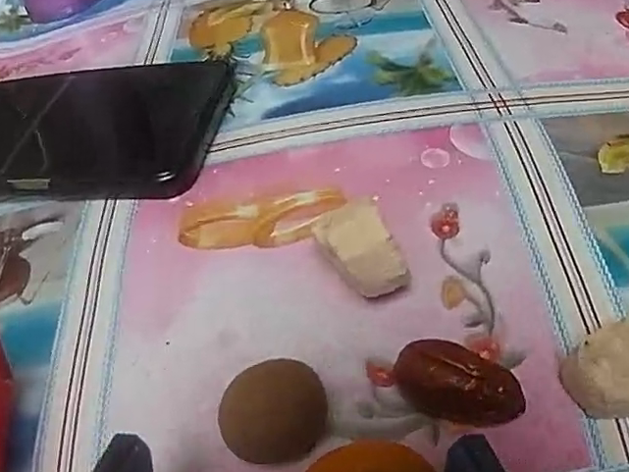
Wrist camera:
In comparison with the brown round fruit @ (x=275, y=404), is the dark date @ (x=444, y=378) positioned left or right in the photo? right
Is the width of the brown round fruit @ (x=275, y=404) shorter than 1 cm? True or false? false
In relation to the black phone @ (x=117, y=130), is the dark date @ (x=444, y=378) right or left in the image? right
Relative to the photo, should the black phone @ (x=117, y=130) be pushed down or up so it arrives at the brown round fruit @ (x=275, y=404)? down
